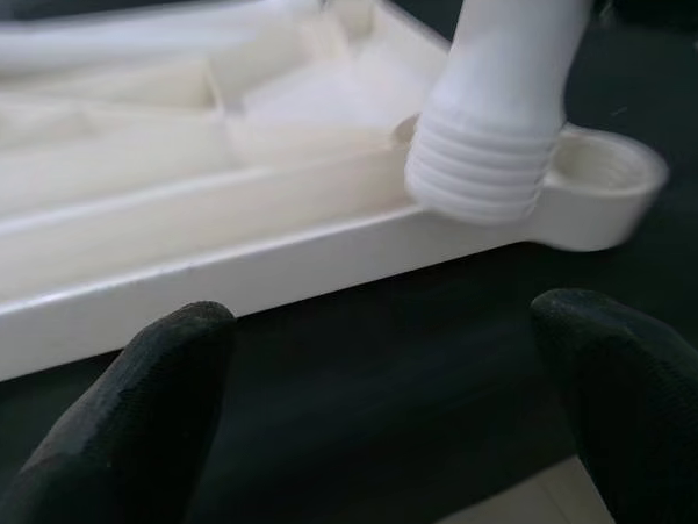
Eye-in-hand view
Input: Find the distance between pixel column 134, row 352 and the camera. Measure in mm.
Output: 70 mm
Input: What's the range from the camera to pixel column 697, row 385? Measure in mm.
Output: 62 mm
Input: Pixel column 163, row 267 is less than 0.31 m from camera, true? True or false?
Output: true
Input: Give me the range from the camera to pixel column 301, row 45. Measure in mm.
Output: 340 mm
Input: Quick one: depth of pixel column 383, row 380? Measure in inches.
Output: 6 in
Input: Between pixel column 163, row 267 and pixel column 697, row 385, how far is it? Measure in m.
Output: 0.13 m
